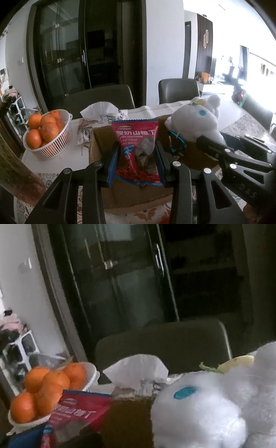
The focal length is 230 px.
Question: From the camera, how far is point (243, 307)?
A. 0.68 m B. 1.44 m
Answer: B.

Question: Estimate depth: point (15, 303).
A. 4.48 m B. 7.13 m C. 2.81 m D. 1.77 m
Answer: D.

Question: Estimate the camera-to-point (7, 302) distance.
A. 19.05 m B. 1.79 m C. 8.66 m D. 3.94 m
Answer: B.

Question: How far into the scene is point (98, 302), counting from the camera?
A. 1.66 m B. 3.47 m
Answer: A.

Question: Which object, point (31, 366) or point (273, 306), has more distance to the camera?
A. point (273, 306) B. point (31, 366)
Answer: B.

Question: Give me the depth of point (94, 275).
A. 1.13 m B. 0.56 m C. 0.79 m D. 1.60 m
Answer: D.

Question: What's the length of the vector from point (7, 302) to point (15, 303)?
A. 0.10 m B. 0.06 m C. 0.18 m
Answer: A.

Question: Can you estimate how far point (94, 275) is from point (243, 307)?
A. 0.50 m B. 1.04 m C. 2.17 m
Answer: B.

